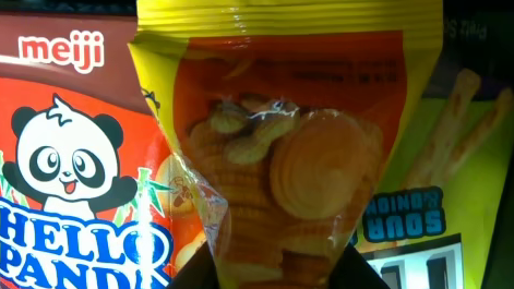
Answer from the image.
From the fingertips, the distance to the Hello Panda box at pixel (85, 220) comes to 5.1 centimetres.
